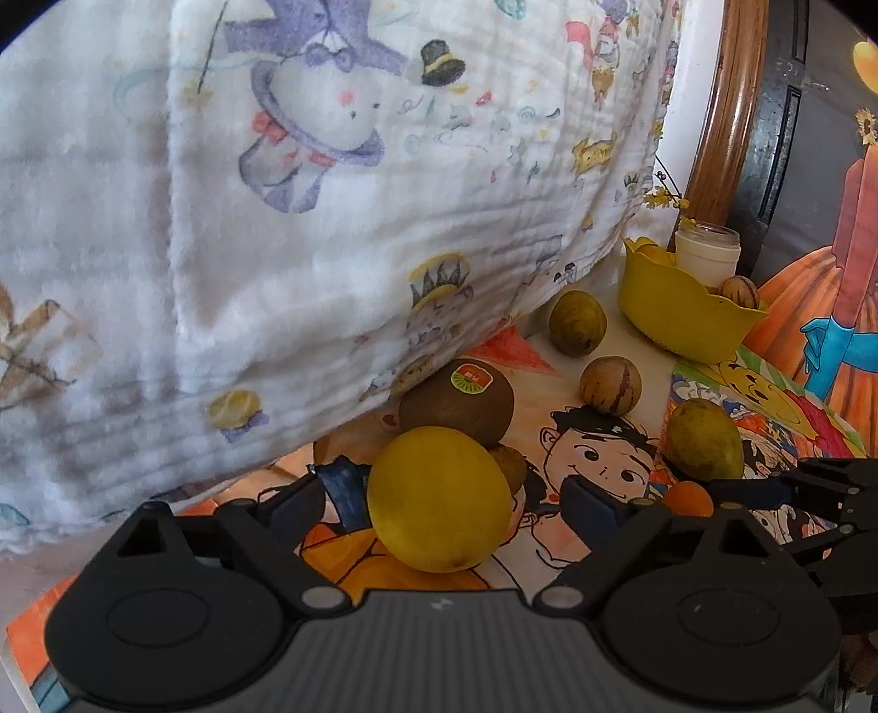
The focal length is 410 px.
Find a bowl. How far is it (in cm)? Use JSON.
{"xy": [699, 325], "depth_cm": 37.5}
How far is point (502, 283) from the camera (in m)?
0.188
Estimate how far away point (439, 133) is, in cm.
10.0
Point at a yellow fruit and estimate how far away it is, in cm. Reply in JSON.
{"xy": [437, 493], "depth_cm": 13.7}
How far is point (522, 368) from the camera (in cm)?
30.6
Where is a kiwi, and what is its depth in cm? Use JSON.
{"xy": [467, 397], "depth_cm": 19.1}
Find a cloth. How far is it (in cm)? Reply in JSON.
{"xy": [263, 214], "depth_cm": 7.6}
